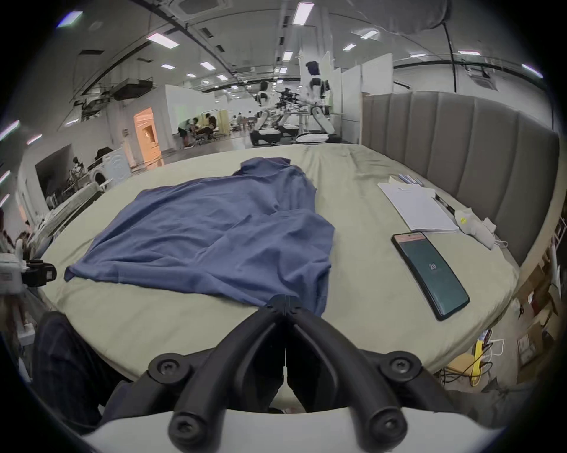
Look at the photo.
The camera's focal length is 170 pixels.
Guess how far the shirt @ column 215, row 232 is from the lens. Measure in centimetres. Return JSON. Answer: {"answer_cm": 28.7}
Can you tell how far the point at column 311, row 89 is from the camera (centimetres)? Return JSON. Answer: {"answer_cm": 186.6}
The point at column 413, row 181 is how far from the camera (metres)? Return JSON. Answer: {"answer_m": 0.440}
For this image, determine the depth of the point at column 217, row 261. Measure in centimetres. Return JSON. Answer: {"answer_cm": 23.0}
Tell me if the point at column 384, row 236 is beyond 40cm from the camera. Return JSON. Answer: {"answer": false}
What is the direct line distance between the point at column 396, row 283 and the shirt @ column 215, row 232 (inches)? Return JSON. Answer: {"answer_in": 11.8}
